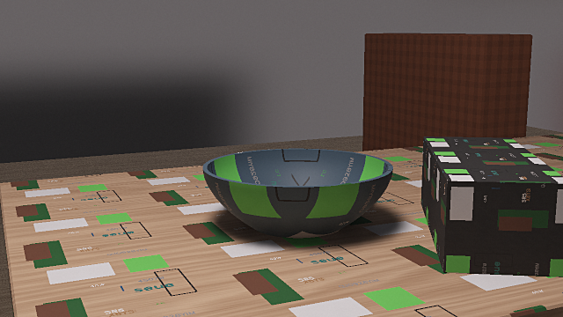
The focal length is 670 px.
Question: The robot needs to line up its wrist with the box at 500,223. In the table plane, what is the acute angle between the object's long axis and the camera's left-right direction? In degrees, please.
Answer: 83 deg

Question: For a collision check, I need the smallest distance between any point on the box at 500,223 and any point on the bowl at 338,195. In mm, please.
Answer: 39 millimetres

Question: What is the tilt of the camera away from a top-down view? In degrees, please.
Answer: 79 deg

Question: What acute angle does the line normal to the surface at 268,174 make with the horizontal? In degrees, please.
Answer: 35 deg

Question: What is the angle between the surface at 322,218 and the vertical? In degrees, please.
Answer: 42 deg

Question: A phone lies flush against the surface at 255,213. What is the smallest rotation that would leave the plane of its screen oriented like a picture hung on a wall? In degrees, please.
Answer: 39 deg

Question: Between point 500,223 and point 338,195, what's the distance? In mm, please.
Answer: 146 millimetres

